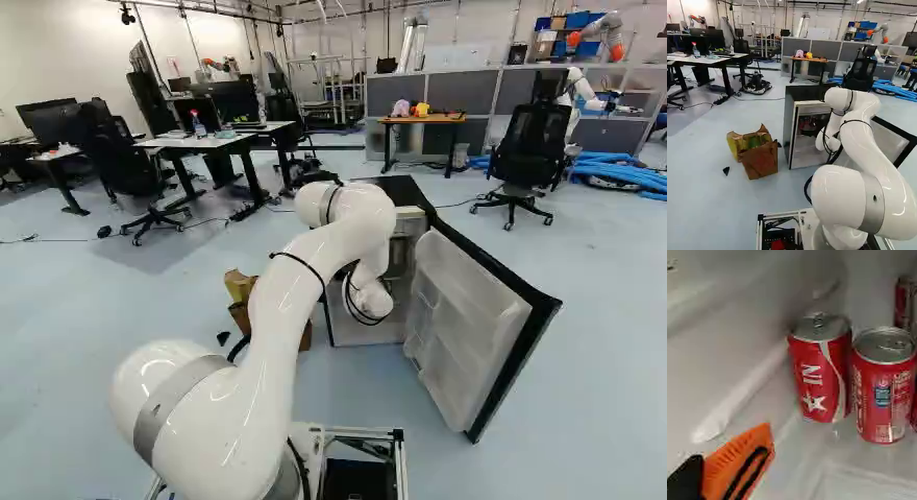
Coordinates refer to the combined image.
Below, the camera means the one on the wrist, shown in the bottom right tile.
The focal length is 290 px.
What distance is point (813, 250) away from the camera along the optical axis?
0.300 m

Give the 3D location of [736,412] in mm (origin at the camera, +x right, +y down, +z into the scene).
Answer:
(-39, 28, 241)

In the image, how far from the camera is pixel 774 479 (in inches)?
12.65

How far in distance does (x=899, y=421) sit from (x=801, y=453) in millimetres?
155

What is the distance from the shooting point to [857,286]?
38.2 centimetres

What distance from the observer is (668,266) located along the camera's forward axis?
17.9 cm

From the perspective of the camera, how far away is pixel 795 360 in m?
0.267

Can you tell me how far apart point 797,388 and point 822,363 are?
0.047 metres

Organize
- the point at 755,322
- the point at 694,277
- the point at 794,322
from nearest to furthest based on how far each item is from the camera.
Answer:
the point at 694,277
the point at 755,322
the point at 794,322

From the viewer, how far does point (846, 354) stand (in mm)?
257

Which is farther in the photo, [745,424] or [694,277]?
[745,424]

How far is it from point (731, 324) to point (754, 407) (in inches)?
3.02

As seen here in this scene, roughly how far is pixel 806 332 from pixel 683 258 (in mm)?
104

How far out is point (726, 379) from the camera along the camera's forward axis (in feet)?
0.763

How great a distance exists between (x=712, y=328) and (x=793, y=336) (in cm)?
6.7

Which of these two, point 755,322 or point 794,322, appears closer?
point 755,322

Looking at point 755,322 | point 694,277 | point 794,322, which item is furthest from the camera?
point 794,322

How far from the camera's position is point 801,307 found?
302mm

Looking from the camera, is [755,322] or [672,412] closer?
[672,412]

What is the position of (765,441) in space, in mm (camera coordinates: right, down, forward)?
(-14, 40, 187)

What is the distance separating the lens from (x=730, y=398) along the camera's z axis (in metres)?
0.238

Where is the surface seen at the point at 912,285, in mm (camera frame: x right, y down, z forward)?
(111, -85, 250)

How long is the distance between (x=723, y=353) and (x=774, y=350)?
6.0cm
